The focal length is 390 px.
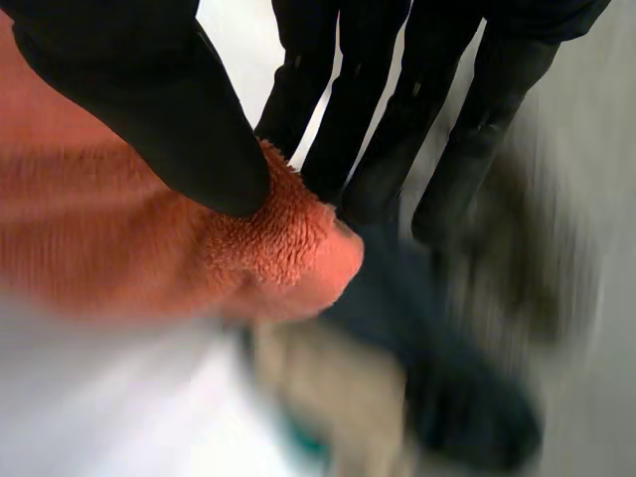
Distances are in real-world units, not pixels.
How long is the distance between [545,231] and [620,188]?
0.109 m

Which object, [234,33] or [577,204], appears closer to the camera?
[234,33]

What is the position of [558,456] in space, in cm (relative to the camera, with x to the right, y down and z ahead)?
(45.2, 41.0, 71.7)

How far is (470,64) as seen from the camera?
543 mm

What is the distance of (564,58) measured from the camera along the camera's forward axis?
0.508 meters

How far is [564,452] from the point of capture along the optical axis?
71.0cm

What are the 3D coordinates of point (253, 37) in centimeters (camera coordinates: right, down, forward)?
(-6.9, -22.6, 44.4)

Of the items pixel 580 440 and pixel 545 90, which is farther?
pixel 580 440

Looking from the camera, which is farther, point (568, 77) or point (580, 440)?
point (580, 440)

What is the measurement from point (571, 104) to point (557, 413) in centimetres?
52.7

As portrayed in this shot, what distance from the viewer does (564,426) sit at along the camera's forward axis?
0.693 m

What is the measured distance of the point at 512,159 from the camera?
57.4 cm

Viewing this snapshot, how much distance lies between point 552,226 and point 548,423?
37.9 cm

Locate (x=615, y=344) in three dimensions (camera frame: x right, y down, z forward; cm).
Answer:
(47.7, 17.3, 61.4)

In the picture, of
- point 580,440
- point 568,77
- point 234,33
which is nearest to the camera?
point 234,33

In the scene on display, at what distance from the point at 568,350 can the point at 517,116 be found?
394 mm

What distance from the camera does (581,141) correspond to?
1.754 feet

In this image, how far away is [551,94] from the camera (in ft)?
1.732

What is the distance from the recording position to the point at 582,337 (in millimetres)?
628

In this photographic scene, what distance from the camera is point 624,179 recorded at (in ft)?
1.749

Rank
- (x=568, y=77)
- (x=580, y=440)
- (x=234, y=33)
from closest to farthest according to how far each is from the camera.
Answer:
(x=234, y=33) < (x=568, y=77) < (x=580, y=440)

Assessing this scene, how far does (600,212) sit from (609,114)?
13.5cm

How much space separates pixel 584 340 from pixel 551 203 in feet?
0.789
